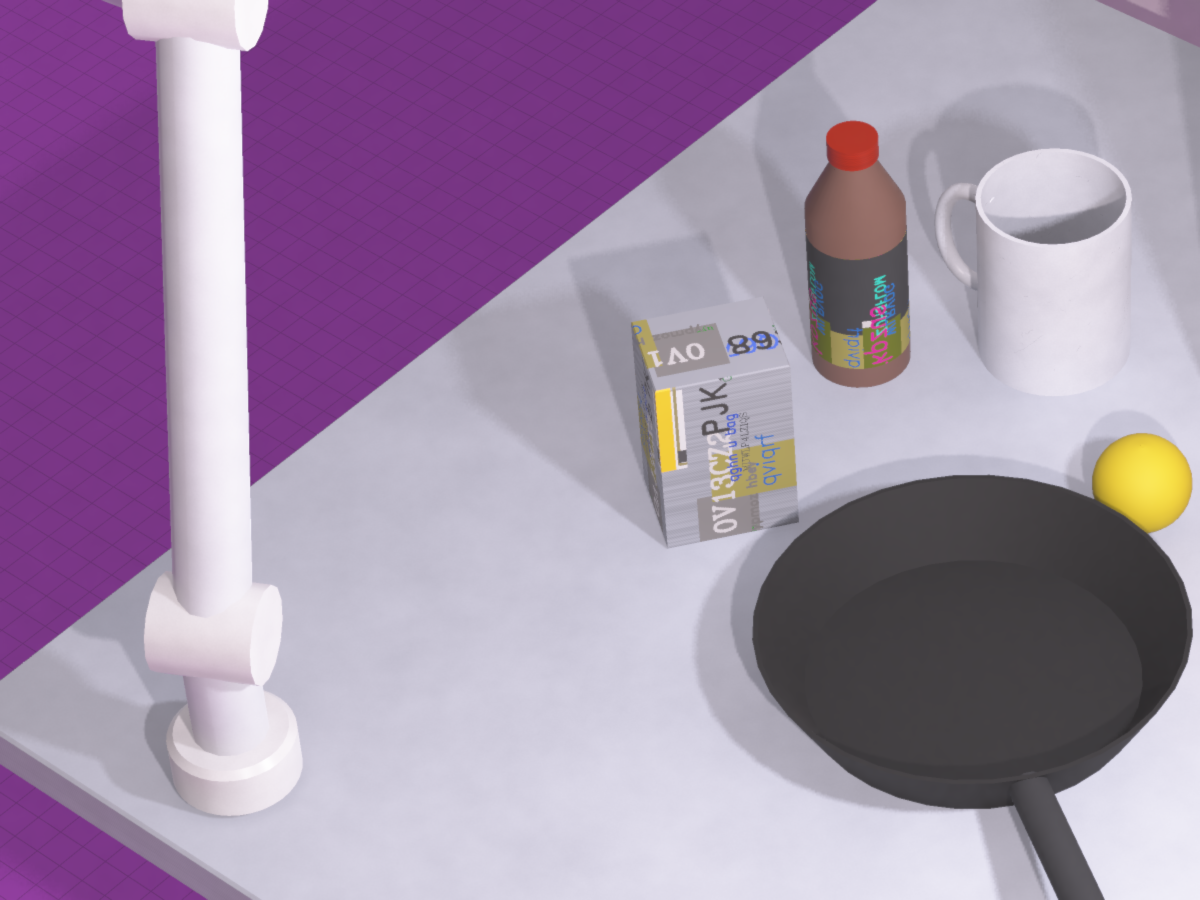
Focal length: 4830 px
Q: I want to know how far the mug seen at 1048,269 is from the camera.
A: Looks like 2.77 m.
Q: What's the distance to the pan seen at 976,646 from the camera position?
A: 2.68 m or so.
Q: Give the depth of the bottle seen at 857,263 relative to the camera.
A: About 2.79 m from the camera.
